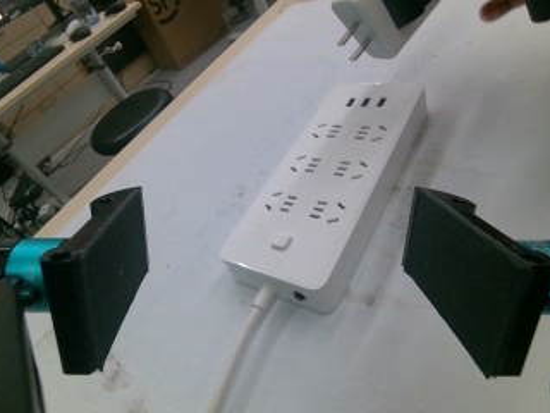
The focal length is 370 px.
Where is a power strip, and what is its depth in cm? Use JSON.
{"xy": [334, 198], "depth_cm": 26.6}
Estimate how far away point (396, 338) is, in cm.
21.5
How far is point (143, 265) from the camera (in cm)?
10.6
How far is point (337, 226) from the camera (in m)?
0.249
